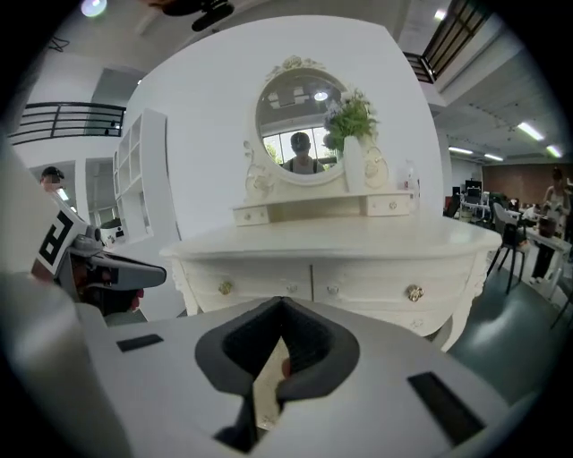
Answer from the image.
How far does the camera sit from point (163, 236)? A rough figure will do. 893 mm
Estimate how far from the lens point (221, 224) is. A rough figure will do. 787 mm
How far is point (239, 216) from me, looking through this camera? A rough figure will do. 568 mm
